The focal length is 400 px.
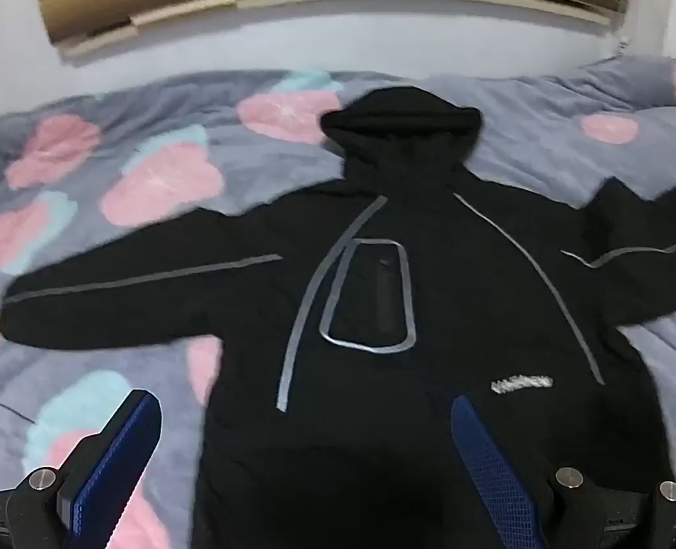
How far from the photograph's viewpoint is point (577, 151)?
0.544 m

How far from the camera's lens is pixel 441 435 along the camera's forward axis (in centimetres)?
30.3

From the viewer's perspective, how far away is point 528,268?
40.9 centimetres

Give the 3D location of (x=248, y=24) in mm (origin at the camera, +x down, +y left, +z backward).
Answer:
(-522, 177, -699)

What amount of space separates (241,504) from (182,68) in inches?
33.19

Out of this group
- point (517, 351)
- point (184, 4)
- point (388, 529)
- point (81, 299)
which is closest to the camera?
point (388, 529)

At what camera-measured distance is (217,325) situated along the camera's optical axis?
408 mm

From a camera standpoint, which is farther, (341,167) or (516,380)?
(341,167)

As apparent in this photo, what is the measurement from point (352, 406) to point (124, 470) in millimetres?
272

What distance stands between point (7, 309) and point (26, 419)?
0.221 metres

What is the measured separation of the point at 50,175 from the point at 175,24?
438 mm

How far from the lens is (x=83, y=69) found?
0.698 metres

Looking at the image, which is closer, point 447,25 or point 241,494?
point 241,494

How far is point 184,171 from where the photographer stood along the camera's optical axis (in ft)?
2.079

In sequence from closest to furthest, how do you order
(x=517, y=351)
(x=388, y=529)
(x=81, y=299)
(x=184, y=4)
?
(x=388, y=529), (x=517, y=351), (x=81, y=299), (x=184, y=4)

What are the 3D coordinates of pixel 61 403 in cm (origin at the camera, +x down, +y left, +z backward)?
(14.9, 31.9, -36.3)

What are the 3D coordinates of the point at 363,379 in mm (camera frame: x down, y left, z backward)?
(94, -23, -350)

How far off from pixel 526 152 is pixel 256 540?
0.617 m

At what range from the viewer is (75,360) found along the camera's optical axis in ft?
1.316

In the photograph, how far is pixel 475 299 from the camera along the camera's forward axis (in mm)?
394

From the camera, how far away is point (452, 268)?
1.397 ft

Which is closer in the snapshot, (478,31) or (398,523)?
(398,523)

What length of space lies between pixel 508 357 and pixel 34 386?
545mm
